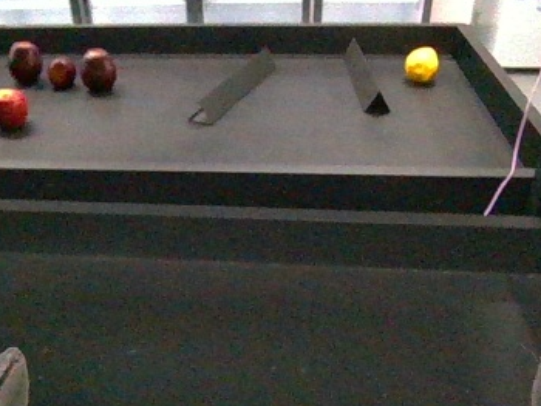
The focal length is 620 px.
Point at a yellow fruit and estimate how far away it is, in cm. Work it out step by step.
Location: (421, 65)
Endpoints: (421, 47), (421, 85)
Size in the image = 85 - 47 = 38 px
Physical size ≈ 8.2 cm
Depth = focal length * physical size / size in the image = 620 * 8.2 / 38 = 133.8 cm
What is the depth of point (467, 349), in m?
0.673
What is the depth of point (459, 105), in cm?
122.2
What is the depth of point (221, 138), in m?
1.115
